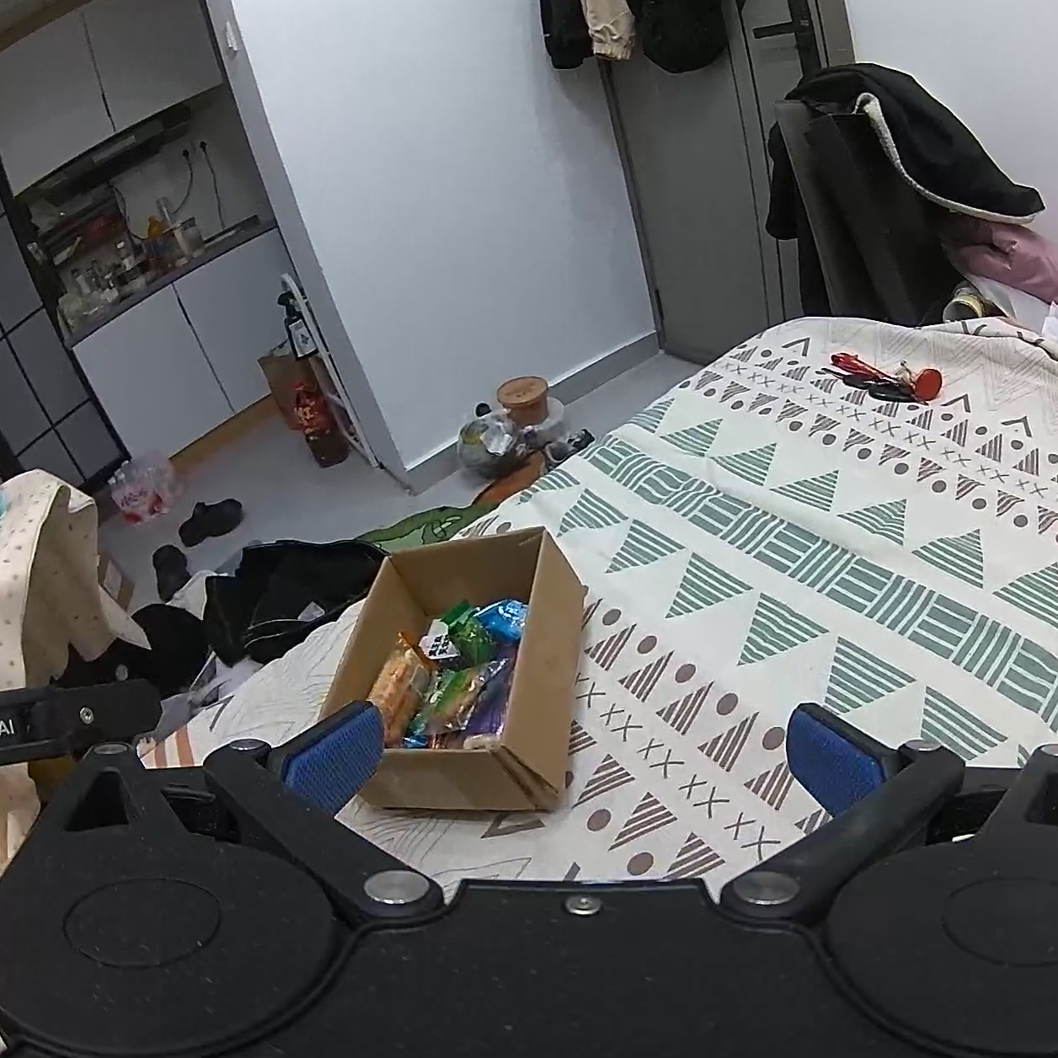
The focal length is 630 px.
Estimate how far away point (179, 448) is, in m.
2.150
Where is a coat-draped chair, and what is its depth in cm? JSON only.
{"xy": [876, 193], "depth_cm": 70.4}
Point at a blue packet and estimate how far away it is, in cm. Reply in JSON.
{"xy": [505, 613], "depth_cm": 48.5}
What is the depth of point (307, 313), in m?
1.477
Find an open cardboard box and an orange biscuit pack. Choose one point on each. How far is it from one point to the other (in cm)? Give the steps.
Open cardboard box: pixel (558, 606), depth ≈ 46.1 cm
Orange biscuit pack: pixel (401, 679), depth ≈ 45.2 cm
Offset in the image plane ≈ 13.0 cm
Depth offset = 46.1 - 45.2 = 0.9 cm
Straight-line distance = √(offset in the image plane² + depth offset²) = √(13.0² + 0.9²) = 13.0 cm
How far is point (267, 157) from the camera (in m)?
1.072
